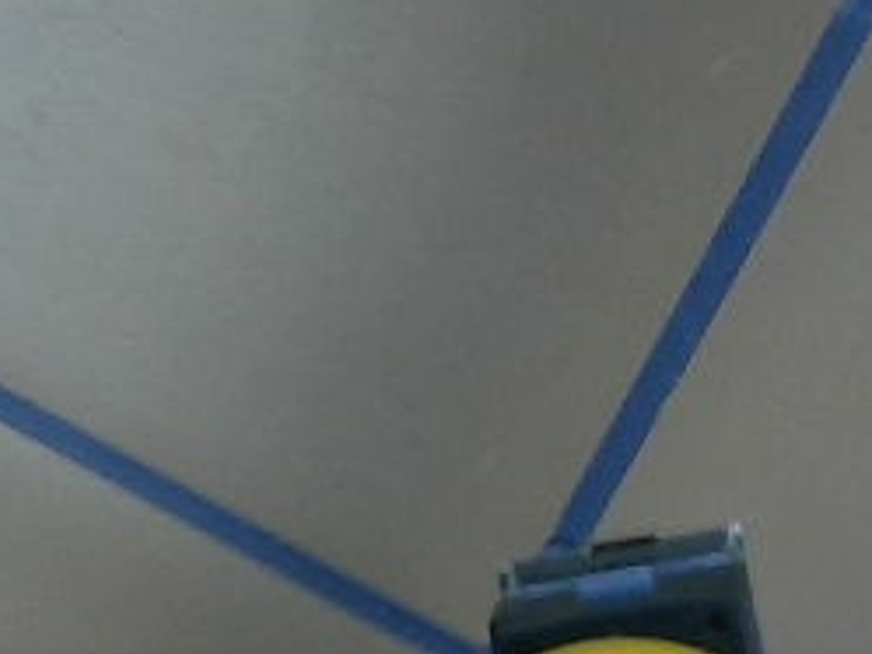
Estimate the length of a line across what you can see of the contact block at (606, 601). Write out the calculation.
Actual size ~ 3.1 cm
Endpoints: (495, 601), (754, 601)
Apparent size = 754 - 495 = 259 px
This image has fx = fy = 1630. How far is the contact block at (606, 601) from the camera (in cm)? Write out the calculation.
Distance = focal length * actual size / apparent size = 1630 * 3.1 / 259 = 19.5 cm
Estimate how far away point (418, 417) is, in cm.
43.3
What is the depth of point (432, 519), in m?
0.439
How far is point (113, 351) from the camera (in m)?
0.448
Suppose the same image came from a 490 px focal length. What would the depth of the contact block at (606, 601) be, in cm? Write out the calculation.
Distance = focal length * actual size / apparent size = 490 * 3.1 / 259 = 5.9 cm
